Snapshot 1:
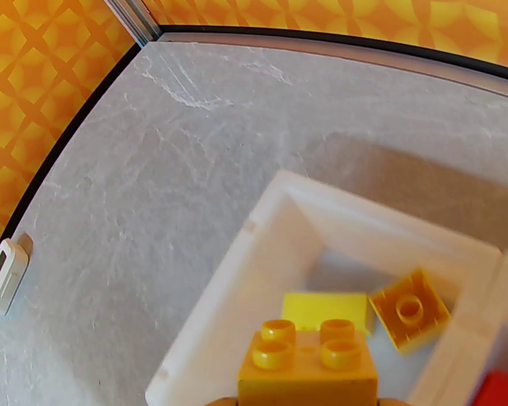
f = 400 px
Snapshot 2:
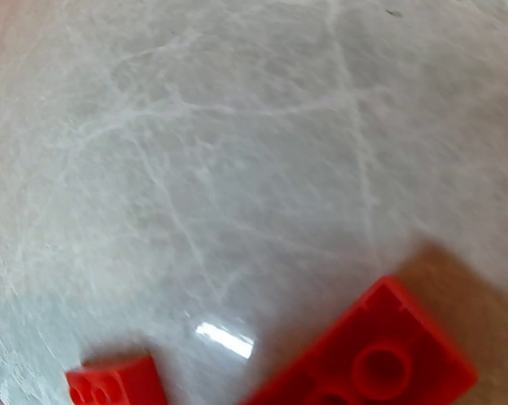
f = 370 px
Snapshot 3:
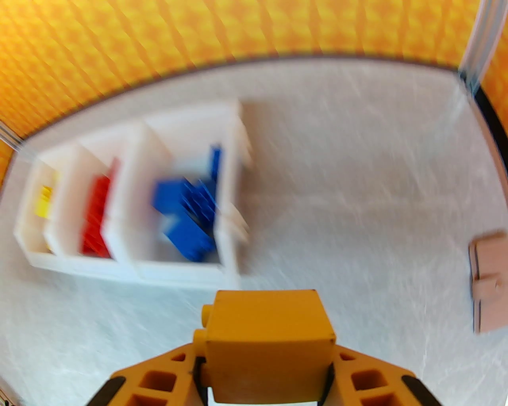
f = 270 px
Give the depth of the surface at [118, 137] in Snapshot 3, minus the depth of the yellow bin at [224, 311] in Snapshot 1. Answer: 9.3 cm
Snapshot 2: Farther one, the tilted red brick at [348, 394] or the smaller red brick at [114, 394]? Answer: the smaller red brick
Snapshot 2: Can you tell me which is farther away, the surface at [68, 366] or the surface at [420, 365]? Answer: the surface at [68, 366]
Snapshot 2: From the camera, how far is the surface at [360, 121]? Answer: 10.0 cm
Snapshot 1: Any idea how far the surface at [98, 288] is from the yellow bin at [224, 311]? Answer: 19.6 cm
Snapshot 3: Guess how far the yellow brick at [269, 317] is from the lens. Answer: 7.3 cm
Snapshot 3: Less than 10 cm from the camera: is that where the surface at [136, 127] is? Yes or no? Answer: no
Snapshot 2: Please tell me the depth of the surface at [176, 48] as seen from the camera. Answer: 13.1 cm
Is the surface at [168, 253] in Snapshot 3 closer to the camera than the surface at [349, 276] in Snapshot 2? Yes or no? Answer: no
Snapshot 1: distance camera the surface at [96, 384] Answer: 29.0 cm
